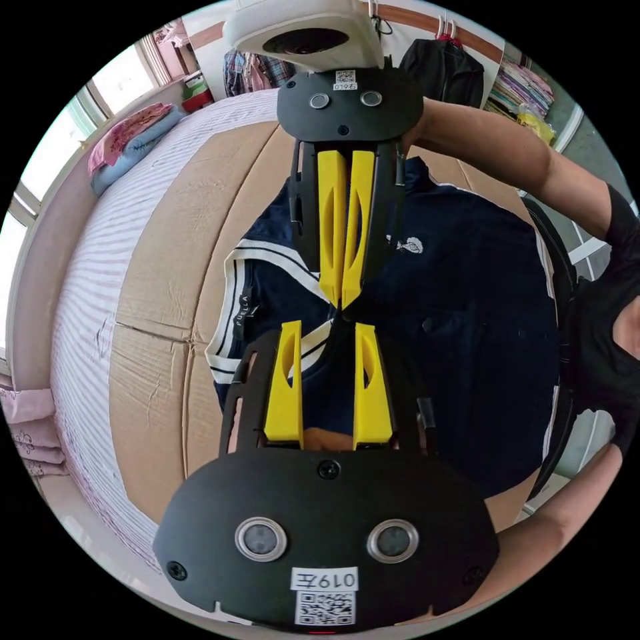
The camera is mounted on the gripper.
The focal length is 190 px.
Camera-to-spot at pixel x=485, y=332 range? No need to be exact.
0.26 m

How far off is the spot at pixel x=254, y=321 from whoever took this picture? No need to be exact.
0.31 m

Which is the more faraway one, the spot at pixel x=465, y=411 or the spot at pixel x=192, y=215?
the spot at pixel x=192, y=215

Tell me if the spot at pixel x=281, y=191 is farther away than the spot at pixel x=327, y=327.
yes

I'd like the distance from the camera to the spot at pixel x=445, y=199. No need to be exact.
0.33 m

